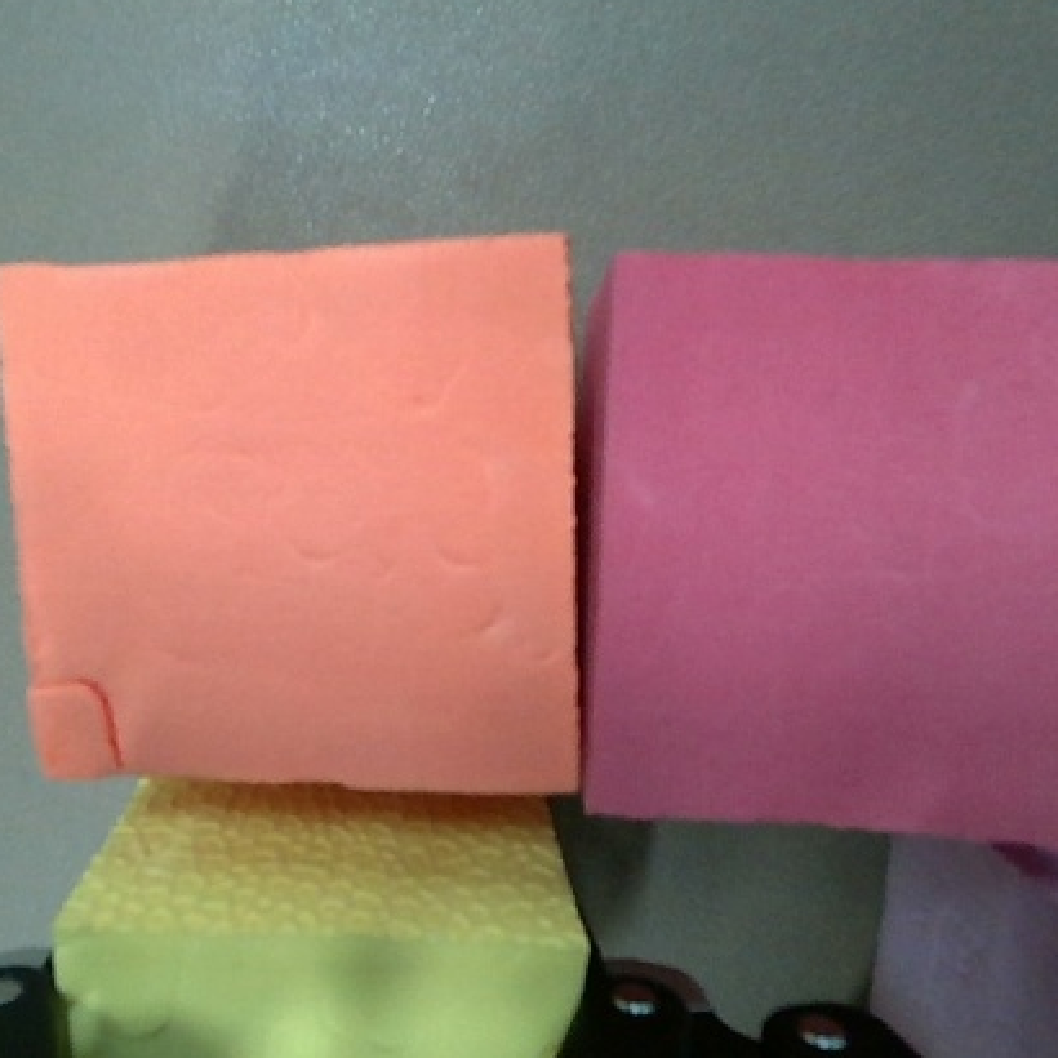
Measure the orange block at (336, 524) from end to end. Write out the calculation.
True size ≈ 6.1 cm
Edges: (19, 543), (573, 511)
Size in the image = √((573 − 19)² + (543 − 511)²) = 555 px
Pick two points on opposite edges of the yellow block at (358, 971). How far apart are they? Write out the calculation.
True size ≈ 5.8 cm
Edges: (58, 971), (581, 971)
Size in the image = 581 − 58 = 523 px
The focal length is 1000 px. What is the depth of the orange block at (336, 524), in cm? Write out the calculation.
Distance from the camera = focal length × true size / size in the image = 1000 × 6.1 / 555 = 11.0 cm
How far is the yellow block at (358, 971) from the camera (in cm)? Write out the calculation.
Distance from the camera = focal length × true size / size in the image = 1000 × 5.8 / 523 = 11.1 cm
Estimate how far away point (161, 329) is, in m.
0.106
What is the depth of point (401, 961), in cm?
11.0
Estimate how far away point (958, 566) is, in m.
0.099
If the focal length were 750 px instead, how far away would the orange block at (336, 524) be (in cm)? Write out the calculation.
Distance from the camera = focal length × true size / size in the image = 750 × 6.1 / 555 = 8.2 cm
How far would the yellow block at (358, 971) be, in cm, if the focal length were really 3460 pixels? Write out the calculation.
Distance from the camera = focal length × true size / size in the image = 3460 × 5.8 / 523 = 38.4 cm
